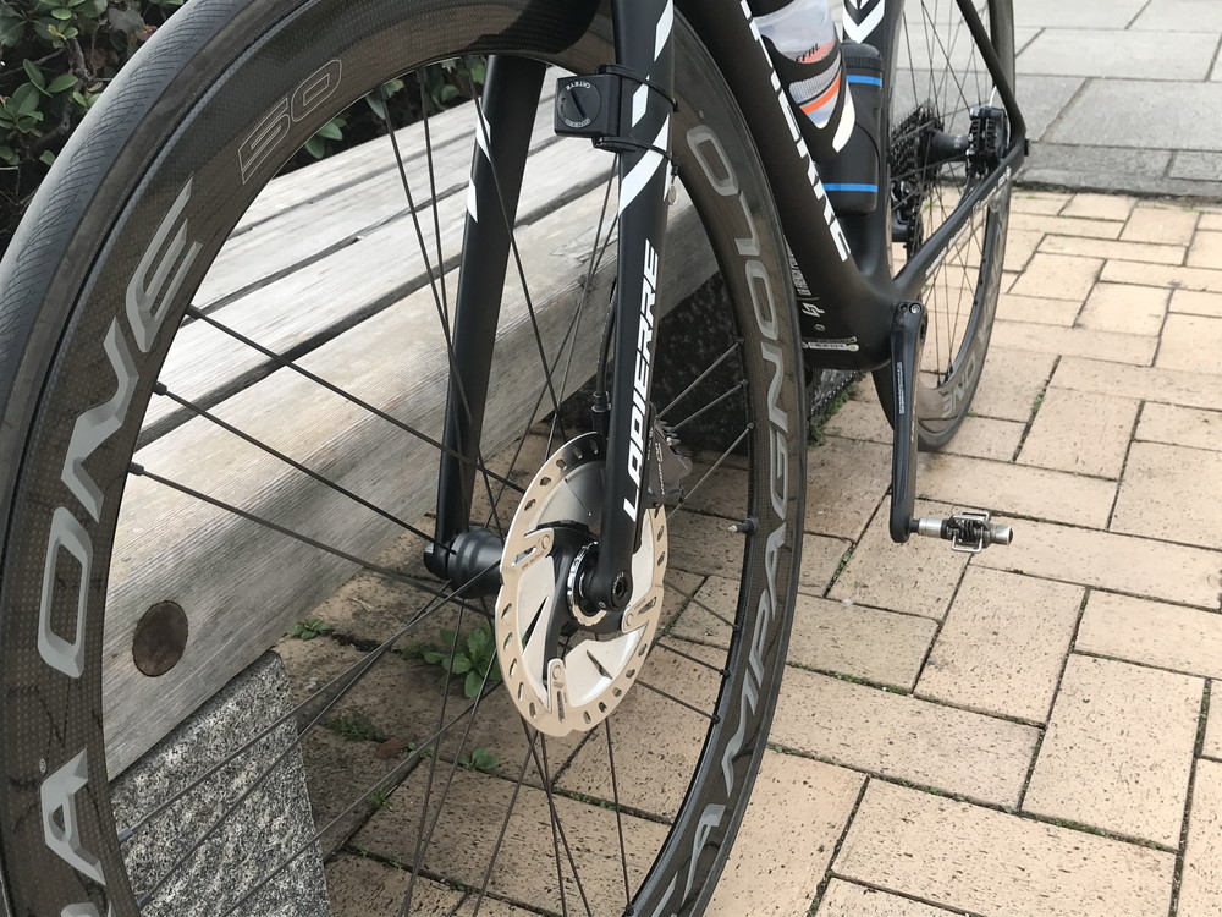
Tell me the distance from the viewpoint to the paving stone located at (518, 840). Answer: approx. 1.39 m
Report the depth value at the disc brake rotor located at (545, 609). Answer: approx. 1.08 m
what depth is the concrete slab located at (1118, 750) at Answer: approx. 1.43 m
